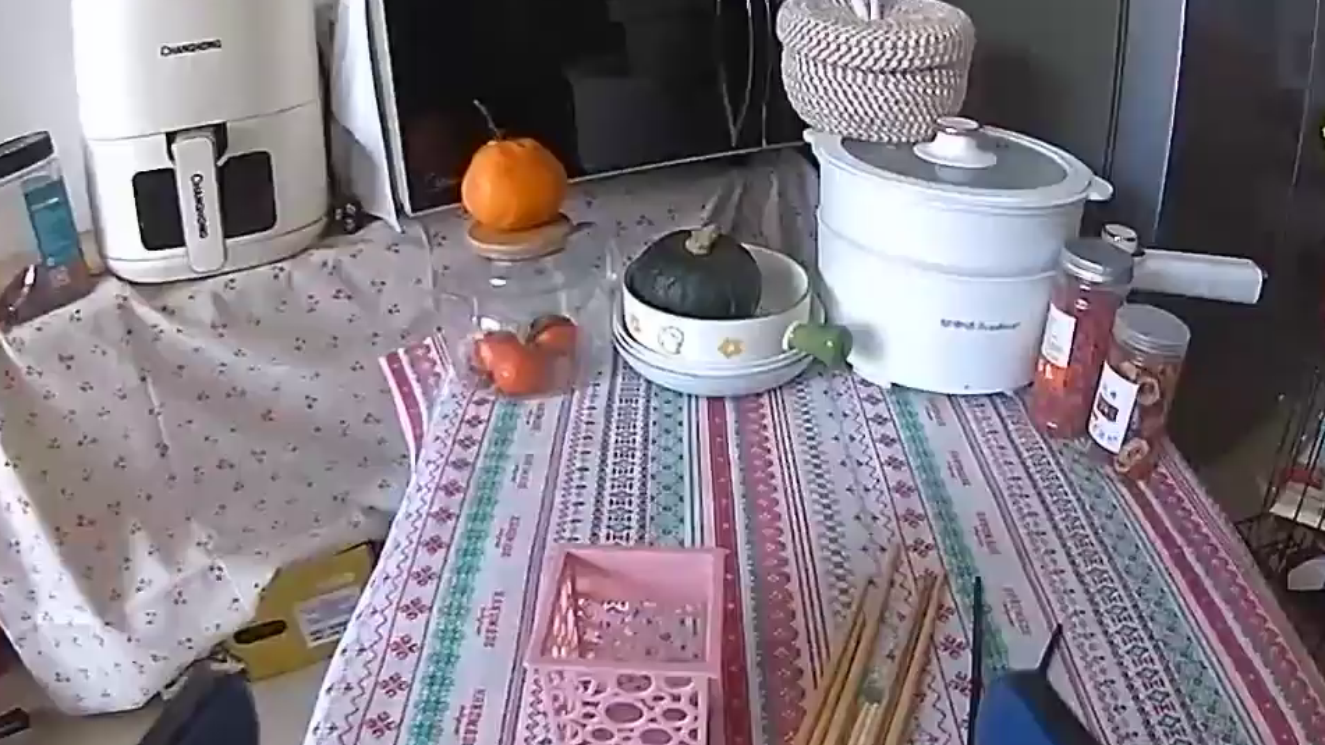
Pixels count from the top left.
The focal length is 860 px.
If a report wrongly lists one of the white pot at [941, 238] or the pink slotted basket at [608, 722] as the larger, which one does it list? The pink slotted basket.
Would the gripper need to open wider for the white pot at [941, 238] than for the dark green squash? Yes.
